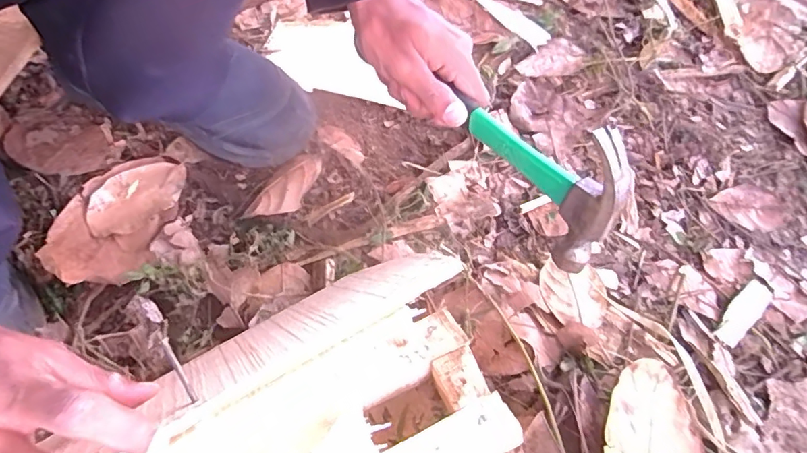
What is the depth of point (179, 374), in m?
0.25
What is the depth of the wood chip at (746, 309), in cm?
38.3
